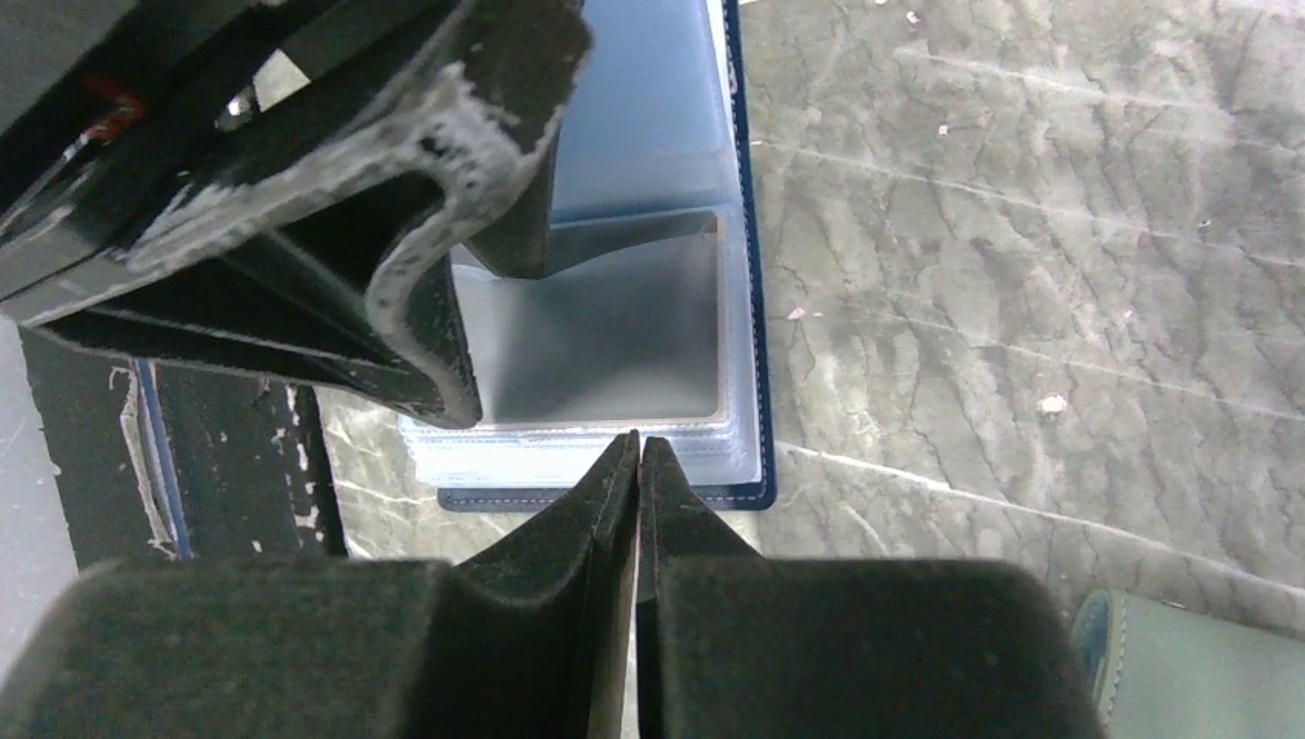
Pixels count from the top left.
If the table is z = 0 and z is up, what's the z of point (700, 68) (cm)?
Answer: 1.7 centimetres.
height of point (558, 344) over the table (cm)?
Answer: 2.7 centimetres.
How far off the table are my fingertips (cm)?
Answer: 4.6 centimetres.
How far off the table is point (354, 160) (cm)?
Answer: 14.2 centimetres.
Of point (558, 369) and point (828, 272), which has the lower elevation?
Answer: Point (828, 272).
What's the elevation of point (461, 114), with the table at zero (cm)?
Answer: 14.2 centimetres.
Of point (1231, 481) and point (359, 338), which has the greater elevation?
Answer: Point (359, 338).
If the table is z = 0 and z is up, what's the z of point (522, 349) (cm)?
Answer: 2.7 centimetres.
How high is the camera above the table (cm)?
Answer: 18.5 centimetres.
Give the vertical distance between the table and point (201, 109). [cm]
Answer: 12.0 centimetres.
